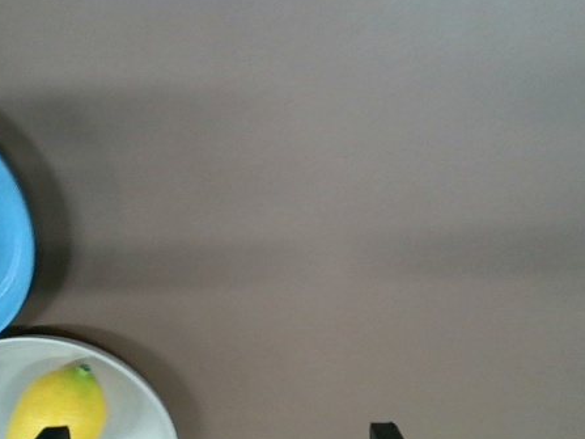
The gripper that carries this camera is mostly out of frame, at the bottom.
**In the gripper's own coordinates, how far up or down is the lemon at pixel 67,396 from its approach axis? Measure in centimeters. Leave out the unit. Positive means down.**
6.1

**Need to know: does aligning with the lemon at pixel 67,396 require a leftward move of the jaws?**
yes

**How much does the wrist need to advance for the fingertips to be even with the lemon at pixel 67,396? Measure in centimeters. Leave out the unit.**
17.1

